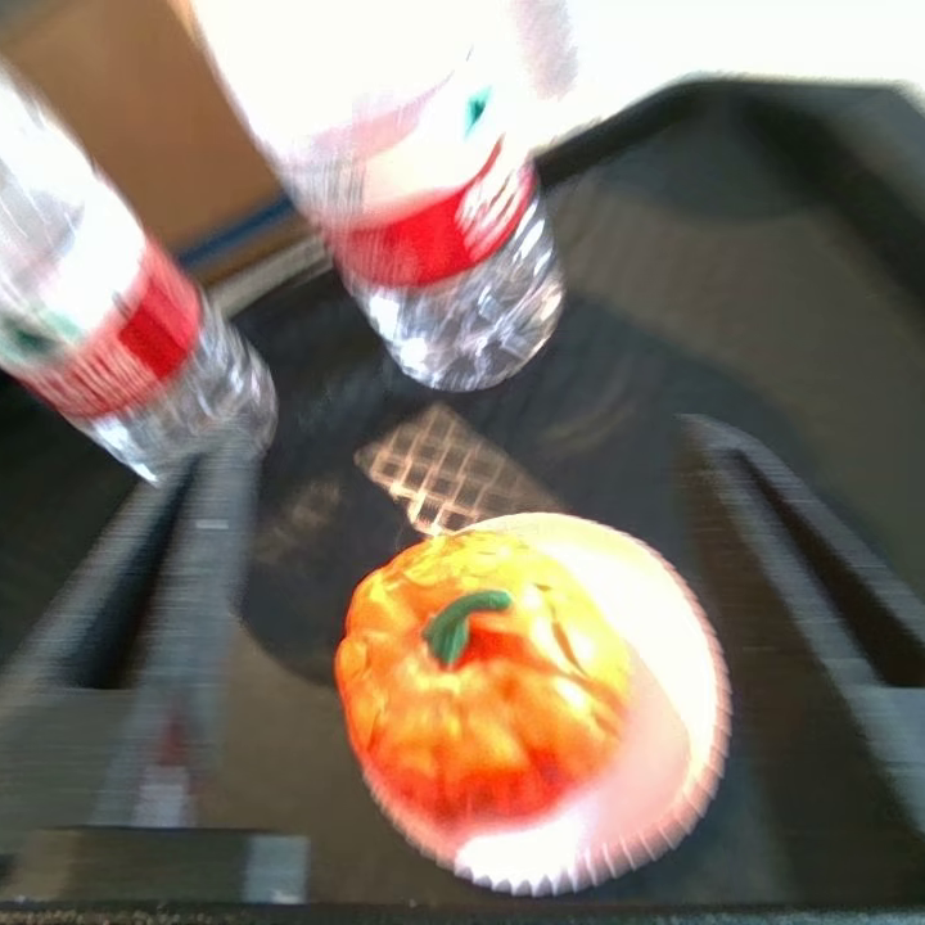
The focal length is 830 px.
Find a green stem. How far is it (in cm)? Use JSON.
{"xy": [447, 627], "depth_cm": 19.8}
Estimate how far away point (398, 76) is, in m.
0.187
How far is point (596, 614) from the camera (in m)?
0.210
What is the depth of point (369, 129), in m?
0.194
